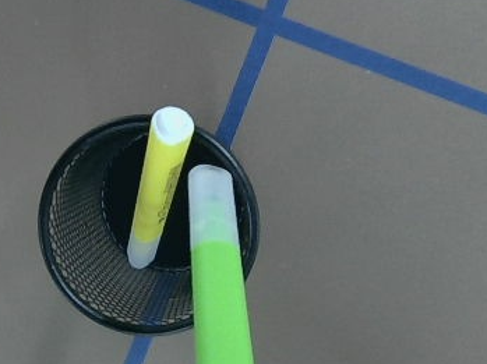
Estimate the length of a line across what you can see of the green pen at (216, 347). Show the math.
Physical size ≈ 1.5 cm
Endpoints: (196, 350), (250, 344)
Size in pixels = √((250 − 196)² + (350 − 344)²) = 54 px
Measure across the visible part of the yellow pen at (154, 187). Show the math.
Physical size ≈ 1.3 cm
Endpoints: (139, 184), (173, 191)
Size in pixels = √((173 − 139)² + (191 − 184)²) = 35 px
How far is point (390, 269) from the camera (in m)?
0.348
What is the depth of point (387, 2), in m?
0.333
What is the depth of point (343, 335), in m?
0.354
